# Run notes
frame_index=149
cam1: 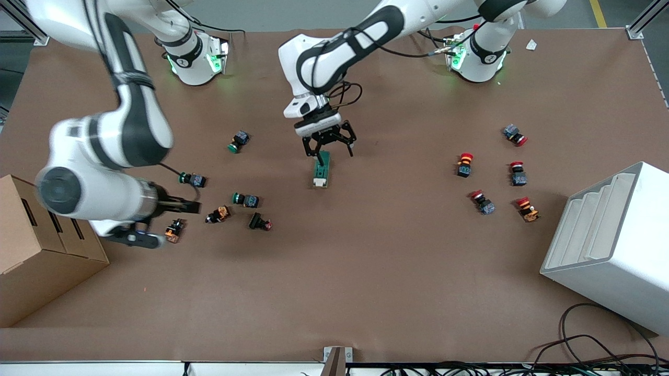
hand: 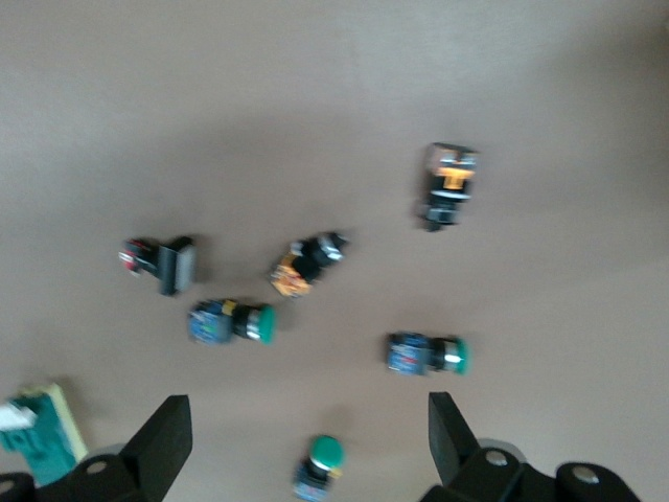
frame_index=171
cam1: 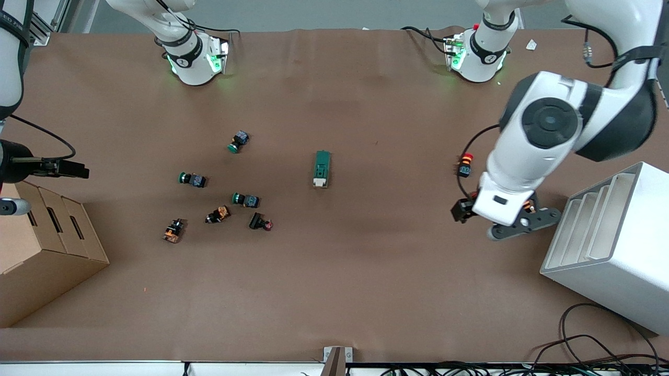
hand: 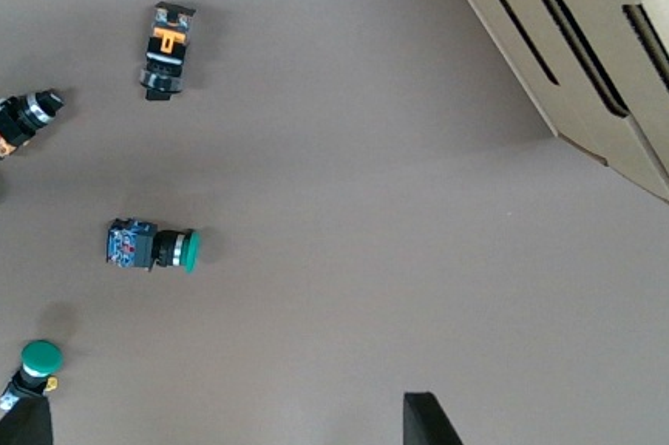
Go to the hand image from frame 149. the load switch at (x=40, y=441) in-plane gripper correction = left 0.297m, down 0.167m
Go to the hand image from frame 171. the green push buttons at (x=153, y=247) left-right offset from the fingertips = left 0.087m
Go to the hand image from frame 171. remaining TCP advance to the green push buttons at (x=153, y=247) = 0.367m
